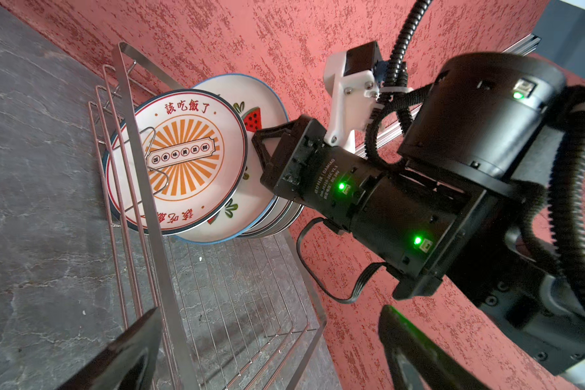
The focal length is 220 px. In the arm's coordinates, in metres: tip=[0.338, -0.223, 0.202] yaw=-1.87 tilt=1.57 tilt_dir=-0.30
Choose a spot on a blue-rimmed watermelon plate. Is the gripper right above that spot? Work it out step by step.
Blue-rimmed watermelon plate: pixel (254, 118)
Where the gripper would land: below the picture
Error right in the picture ≈ -0.045 m
Error up in the picture ≈ 0.230 m
Picture right, in the arm's axes = (cos(yaw), sin(yaw)) = (cos(-1.87), sin(-1.87)) = (-0.295, -0.956)
Picture up, in the arm's axes = (-sin(yaw), cos(yaw)) = (0.956, -0.295)
Move = error right × picture right + error up × picture up = -0.045 × (-0.295, -0.956) + 0.230 × (0.956, -0.295) = (0.233, -0.025) m
Target = tip + move = (0.338, -0.223) + (0.233, -0.025) = (0.571, -0.248) m
Length of the move = √(0.233² + (-0.025)²) = 0.234 m
Lined up (within 0.02 m)? 0.234 ≥ 0.02, so no
